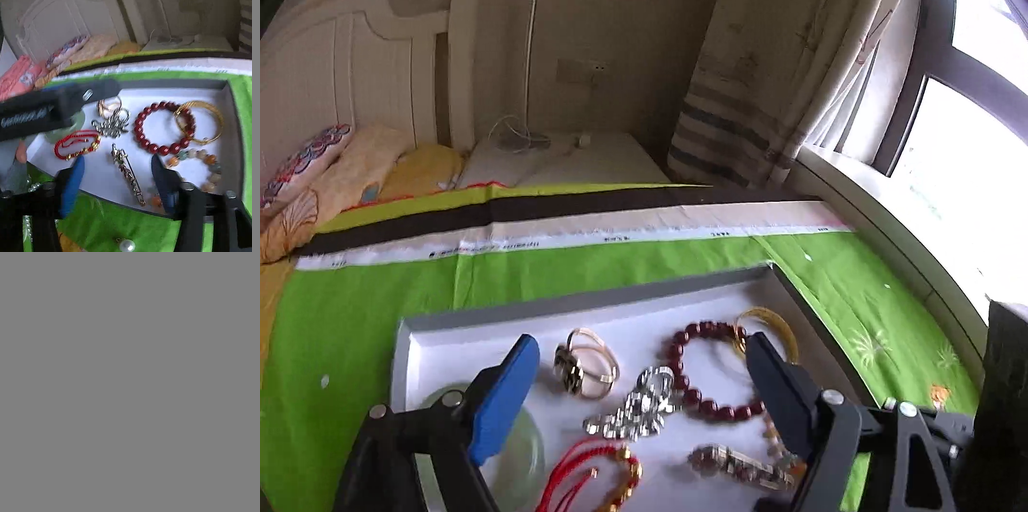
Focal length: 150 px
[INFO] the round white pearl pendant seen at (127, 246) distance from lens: 9.7 cm.
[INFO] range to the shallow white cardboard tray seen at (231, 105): 14.6 cm.
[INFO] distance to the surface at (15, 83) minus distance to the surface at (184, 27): 12.4 cm.
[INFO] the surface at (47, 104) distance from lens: 7.6 cm.
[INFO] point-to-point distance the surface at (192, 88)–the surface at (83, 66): 37.1 cm.
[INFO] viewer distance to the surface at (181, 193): 7.6 cm.
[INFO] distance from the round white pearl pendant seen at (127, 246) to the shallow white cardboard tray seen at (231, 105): 18.2 cm.
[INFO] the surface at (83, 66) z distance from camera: 44.5 cm.
